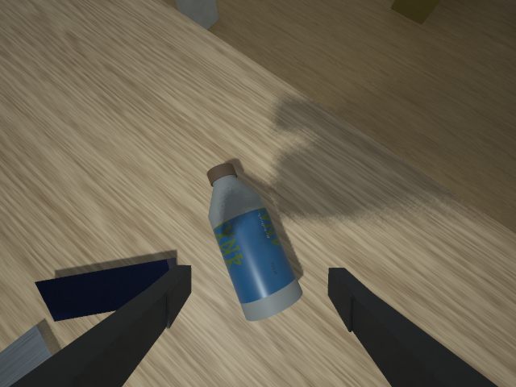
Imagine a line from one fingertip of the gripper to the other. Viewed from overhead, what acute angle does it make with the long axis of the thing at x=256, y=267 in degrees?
66°
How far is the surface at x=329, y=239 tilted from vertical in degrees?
90°
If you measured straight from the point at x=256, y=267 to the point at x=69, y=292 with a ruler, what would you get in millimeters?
201 mm
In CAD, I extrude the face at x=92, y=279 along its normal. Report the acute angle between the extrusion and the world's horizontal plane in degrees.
62°
